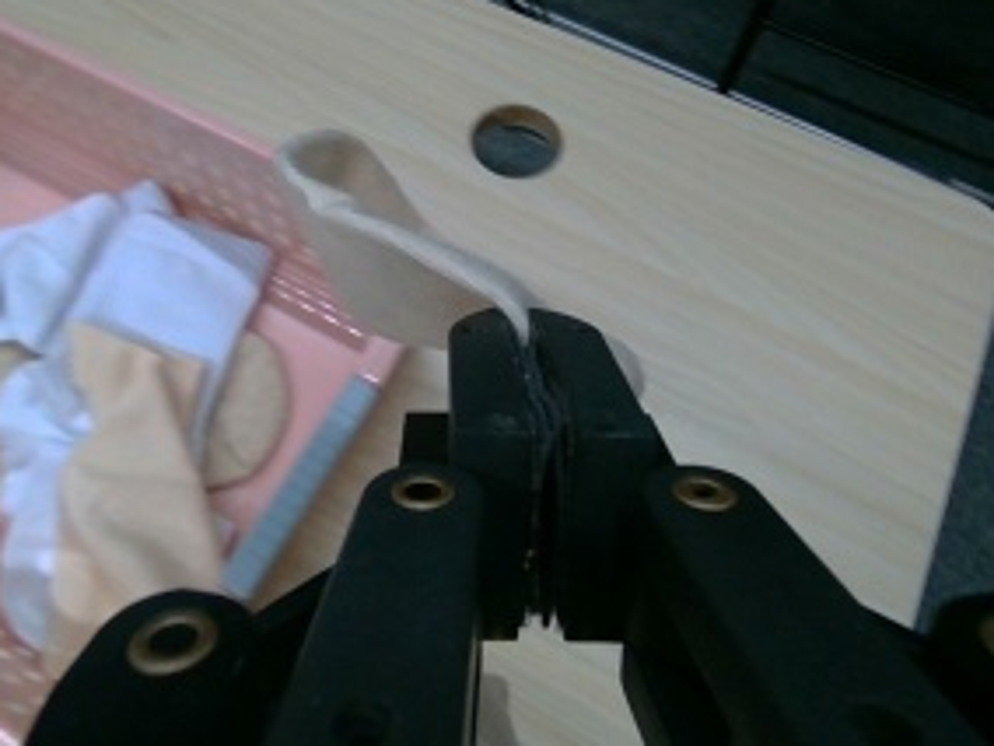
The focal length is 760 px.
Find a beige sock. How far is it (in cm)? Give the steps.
Location: (138, 541)
Opposite edges: (60, 496), (207, 509)
Size in pixels = sqrt((207 - 60)^2 + (509 - 496)^2) = 148 px
Actual size: about 5.4 cm
Depth = focal length * actual size / size in pixels = 760 * 5.4 / 148 = 27.7 cm
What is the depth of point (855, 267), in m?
0.374
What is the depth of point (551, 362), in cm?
9.5
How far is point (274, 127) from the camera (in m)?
0.409
